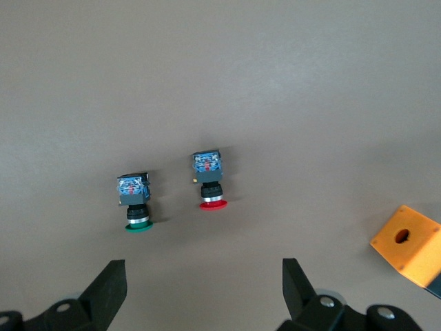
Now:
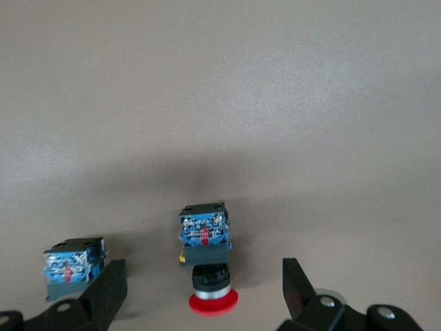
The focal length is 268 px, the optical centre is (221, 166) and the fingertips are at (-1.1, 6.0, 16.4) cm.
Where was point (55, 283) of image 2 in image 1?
[124, 195]
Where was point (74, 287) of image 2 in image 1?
[135, 196]
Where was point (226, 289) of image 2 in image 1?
[220, 197]
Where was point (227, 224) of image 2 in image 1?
[219, 159]
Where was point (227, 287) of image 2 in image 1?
[221, 196]
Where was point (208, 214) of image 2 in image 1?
[209, 153]
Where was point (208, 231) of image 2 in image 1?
[209, 163]
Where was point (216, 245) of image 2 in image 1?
[214, 171]
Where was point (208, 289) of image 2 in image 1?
[209, 196]
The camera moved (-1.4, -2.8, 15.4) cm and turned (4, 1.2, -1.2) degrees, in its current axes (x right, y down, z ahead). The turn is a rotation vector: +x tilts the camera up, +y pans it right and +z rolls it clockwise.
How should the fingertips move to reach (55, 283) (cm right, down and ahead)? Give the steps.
In image 1: (124, 195)
Lens distortion: small
Corrected for the turn = (124, 195) rotated by (-4, -1.2, 1.2) degrees = (116, 212)
Parallax in y = 212 - 283 = -71 px
Pixels from centre = 212 - 166 = 46 px
Depth = (focal length · move down - pixels from centre · move ahead) / parallax = (268 · (-2.8) - 46 · 15.4) / (-71) = (-750.4 - 708.4) / (-71) = -1458.8 / (-71) = 20.5 cm
Right of the camera ≈ -12.9 cm
Down from the camera ≈ 9.1 cm
Offset = (right, down, depth) - fingertips = (-12.9, 9.1, 20.5) - (-1.1, 6.0, 16.4) = (-11.8, 3.1, 4.1) cm
If I closed now, would that point be between the fingertips? no
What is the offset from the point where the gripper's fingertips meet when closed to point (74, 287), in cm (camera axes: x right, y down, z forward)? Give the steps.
In image 1: (135, 196)
Lens distortion: small
Corrected for the turn = (135, 196) rotated by (-4, -1.2, 1.2) degrees = (127, 213)
Parallax in y = 213 - 287 = -74 px
Pixels from centre = 213 - 166 = 47 px
Depth = (focal length · move down - pixels from centre · move ahead) / parallax = (268 · (-2.8) - 47 · 15.4) / (-74) = (-750.4 - 723.8) / (-74) = -1474.2 / (-74) = 19.9 cm
Right of the camera ≈ -11.1 cm
Down from the camera ≈ 9.1 cm
Offset = (right, down, depth) - fingertips = (-11.1, 9.1, 19.9) - (-1.1, 6.0, 16.4) = (-10.0, 3.1, 3.5) cm
If I closed now, would that point be between the fingertips? no
